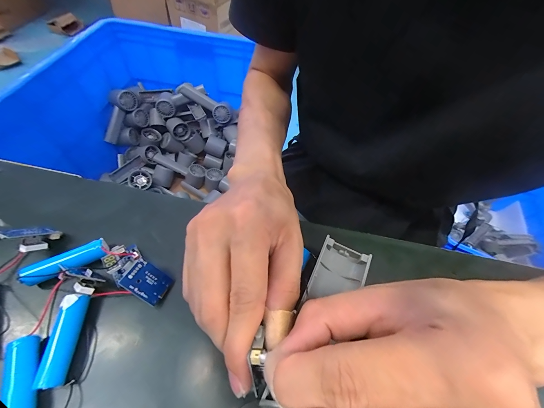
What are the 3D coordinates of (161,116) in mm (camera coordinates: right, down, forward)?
(-339, -267, 723)

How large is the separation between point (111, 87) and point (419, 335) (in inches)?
33.06

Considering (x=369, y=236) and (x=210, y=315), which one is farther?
(x=369, y=236)

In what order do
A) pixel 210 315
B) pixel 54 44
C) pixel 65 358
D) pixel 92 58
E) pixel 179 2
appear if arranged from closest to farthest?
pixel 210 315 < pixel 65 358 < pixel 92 58 < pixel 179 2 < pixel 54 44

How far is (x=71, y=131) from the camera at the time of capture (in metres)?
0.633

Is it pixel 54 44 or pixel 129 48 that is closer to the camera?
pixel 129 48

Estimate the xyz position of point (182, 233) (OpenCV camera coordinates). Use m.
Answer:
(-0.077, 0.025, 0.203)

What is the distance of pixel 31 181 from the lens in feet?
0.746

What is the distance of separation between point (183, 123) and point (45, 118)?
1.017 ft

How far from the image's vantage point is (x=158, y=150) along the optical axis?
0.710 m

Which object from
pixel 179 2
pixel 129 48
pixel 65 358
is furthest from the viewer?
pixel 179 2

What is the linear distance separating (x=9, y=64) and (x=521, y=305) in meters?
2.449

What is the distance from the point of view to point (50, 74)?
0.474 meters

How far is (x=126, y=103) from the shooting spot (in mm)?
655

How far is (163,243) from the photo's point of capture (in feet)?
0.652

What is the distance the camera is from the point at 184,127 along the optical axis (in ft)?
2.372

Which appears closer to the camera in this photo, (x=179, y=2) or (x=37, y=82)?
(x=37, y=82)

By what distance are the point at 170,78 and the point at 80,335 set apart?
720mm

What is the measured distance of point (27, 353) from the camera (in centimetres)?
13.8

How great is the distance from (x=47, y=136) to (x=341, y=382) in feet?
2.645

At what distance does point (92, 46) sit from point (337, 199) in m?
0.659

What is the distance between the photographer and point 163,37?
0.630m

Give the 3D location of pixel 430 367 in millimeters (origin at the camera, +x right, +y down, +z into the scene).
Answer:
(49, 50, 72)
